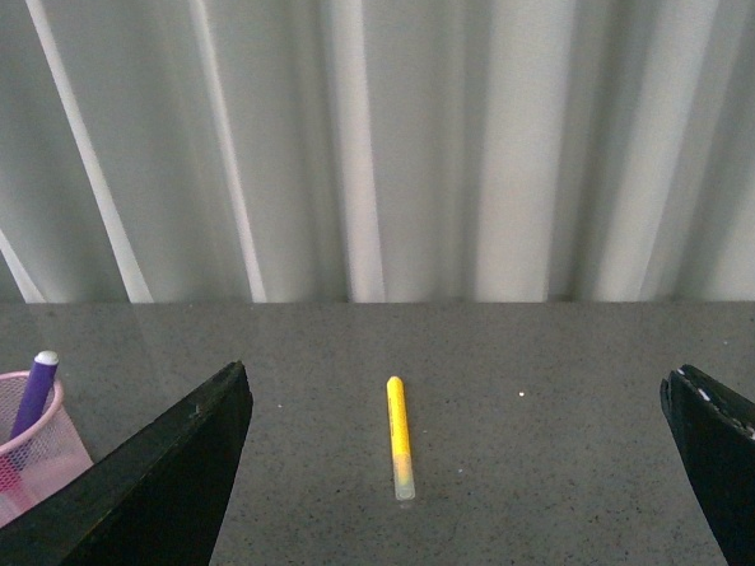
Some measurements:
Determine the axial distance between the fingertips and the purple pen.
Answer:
7.5 inches
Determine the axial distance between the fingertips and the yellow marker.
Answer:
9.2 inches
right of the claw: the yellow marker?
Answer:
nope
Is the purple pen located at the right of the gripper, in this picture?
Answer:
nope
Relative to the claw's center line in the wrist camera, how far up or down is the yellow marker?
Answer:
down 11.2 inches
